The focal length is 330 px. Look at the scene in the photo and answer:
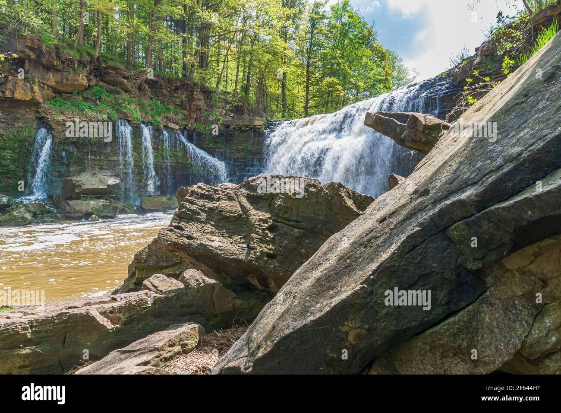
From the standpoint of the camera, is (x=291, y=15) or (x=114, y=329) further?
(x=291, y=15)

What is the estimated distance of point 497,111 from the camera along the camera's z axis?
9.40 ft

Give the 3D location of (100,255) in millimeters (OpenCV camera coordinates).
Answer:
(-5252, 1431, 9656)

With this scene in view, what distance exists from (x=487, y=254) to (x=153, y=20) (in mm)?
28858

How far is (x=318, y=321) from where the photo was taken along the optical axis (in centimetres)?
230

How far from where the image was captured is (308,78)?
30516 millimetres

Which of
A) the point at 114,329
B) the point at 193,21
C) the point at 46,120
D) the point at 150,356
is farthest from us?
the point at 193,21

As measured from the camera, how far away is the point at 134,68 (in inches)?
931

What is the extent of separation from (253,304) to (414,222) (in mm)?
2673

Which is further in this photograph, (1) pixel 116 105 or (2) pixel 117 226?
(1) pixel 116 105

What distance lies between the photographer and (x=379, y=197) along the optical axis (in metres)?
3.56

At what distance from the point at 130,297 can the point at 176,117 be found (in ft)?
68.7

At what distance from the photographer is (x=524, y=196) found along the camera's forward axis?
1.99 metres

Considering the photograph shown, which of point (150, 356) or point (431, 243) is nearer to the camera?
point (431, 243)

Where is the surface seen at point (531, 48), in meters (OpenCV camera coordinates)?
(5.68, -3.56, 7.46)

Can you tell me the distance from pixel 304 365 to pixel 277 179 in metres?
2.61

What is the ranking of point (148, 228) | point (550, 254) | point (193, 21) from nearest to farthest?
point (550, 254), point (148, 228), point (193, 21)

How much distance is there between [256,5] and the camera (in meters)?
24.5

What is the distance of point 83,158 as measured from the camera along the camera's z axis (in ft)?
63.9

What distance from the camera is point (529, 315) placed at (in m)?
2.08

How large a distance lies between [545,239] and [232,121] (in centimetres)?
2303

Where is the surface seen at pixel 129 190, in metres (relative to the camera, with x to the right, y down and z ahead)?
(-9.30, -1.00, 20.38)

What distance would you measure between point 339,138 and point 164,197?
36.0ft
